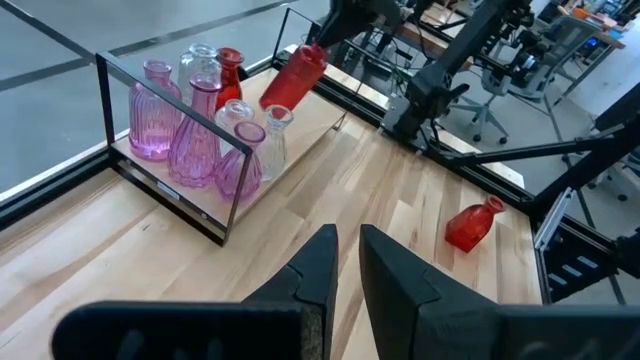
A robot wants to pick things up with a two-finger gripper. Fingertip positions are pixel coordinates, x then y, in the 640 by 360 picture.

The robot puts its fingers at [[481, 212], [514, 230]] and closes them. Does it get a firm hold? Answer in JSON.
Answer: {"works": false, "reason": "finger_hits_object"}

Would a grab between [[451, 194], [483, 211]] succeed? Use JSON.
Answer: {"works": false, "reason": "finger_hits_object"}

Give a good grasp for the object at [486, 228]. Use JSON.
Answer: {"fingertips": [[468, 202], [496, 227]]}

